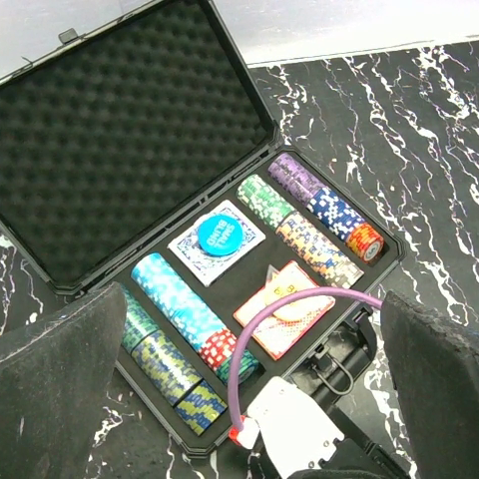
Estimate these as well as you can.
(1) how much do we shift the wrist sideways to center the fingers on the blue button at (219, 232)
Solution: 3.9 cm left
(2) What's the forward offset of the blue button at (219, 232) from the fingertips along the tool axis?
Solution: ~23.1 cm
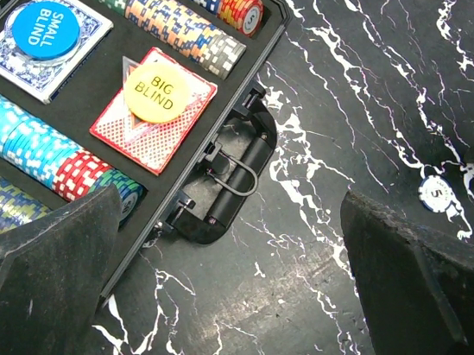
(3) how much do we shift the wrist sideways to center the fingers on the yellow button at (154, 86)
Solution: 5.9 cm left
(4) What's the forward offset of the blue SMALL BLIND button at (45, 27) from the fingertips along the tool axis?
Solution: ~18.0 cm
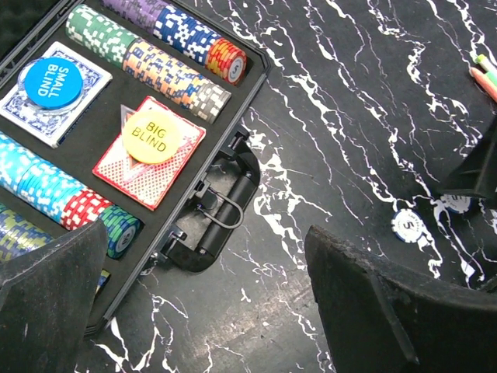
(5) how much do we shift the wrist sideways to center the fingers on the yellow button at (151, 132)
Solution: 4.7 cm left
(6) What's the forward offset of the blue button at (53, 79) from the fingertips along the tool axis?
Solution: ~18.3 cm
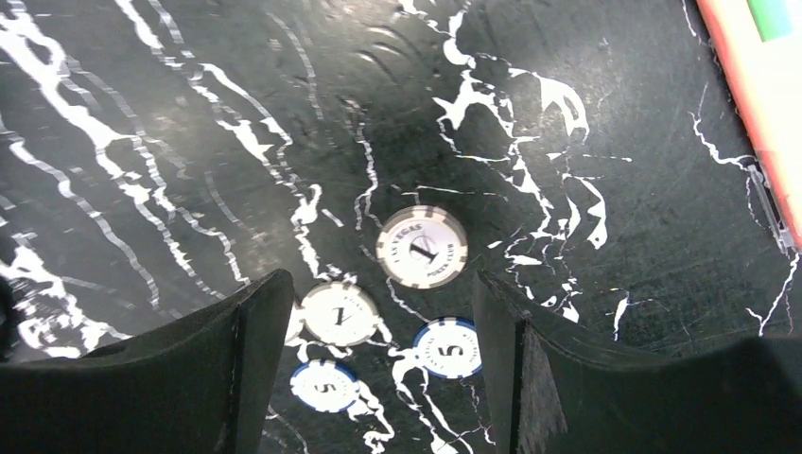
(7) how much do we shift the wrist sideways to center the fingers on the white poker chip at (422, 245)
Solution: 1.7 cm right
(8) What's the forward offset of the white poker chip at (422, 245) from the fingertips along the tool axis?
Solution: ~2.9 cm
